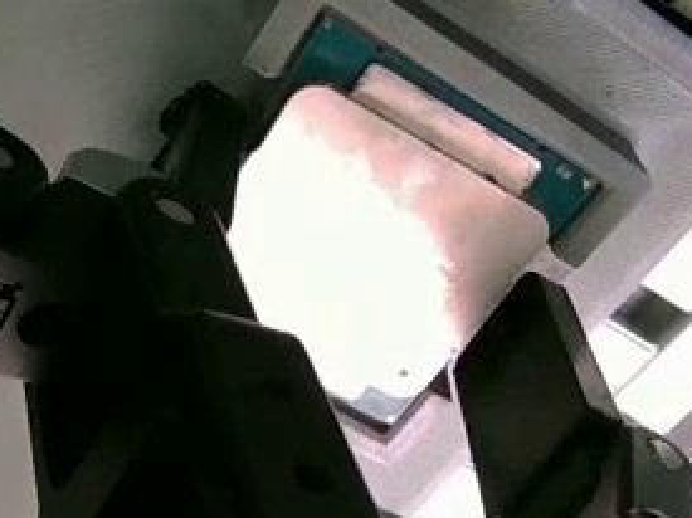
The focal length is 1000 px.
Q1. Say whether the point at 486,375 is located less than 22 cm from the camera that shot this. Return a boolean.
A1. true

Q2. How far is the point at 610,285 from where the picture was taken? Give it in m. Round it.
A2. 0.17 m or so.

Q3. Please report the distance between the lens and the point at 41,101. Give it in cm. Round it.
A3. The depth is 15 cm.

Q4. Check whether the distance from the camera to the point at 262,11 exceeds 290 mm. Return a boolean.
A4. false

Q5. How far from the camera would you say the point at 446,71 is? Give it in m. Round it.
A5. 0.13 m from the camera.

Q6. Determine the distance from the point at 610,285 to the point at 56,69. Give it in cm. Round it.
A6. Approximately 9 cm.

